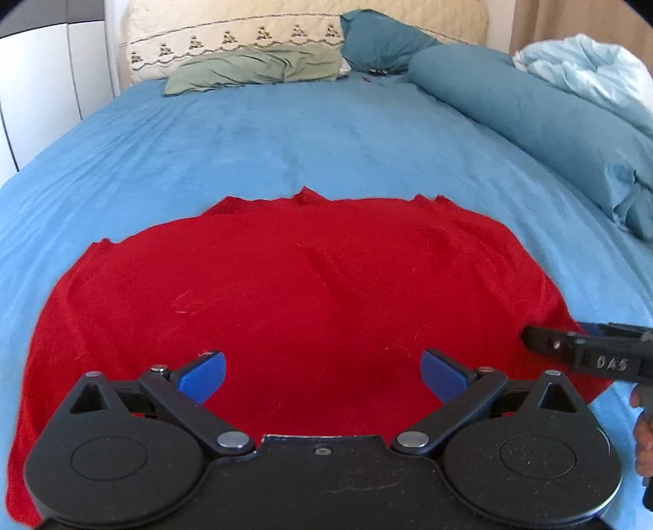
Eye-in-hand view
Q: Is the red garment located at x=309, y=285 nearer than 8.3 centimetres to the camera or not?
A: Nope.
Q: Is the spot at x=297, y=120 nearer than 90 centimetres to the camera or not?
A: Yep.
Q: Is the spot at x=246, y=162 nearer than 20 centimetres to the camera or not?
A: Nope.
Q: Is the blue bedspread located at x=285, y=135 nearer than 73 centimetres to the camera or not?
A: Yep.
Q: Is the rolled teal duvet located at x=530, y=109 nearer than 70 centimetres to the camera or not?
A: Yep.
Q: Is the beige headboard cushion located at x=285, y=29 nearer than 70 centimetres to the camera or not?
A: Nope.
